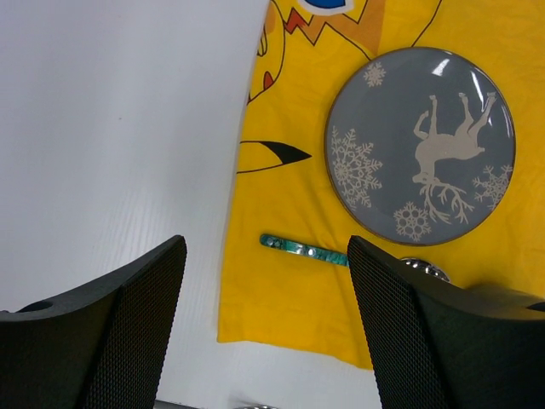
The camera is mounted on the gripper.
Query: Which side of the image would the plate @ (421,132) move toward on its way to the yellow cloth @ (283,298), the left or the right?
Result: left
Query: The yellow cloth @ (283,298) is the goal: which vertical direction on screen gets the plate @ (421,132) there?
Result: down
